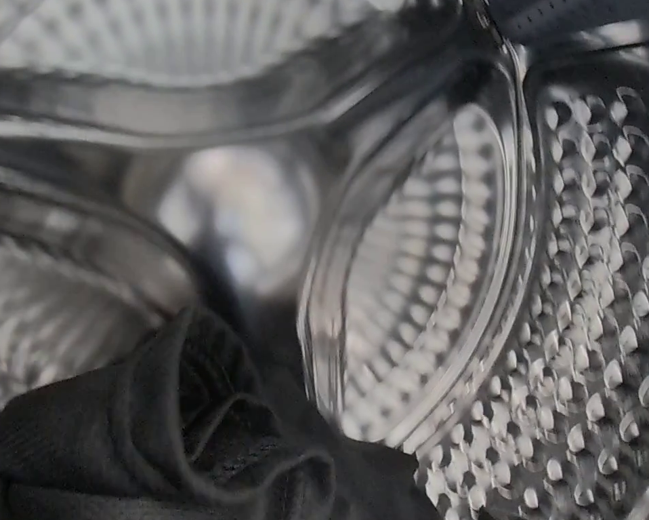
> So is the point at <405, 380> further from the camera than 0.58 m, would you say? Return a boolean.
false
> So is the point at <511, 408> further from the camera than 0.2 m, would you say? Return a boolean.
true
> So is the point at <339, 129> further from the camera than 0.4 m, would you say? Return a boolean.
false
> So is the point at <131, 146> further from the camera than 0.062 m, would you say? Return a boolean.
true
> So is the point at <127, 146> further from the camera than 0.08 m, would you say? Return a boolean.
true
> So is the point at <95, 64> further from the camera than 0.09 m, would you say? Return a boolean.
true
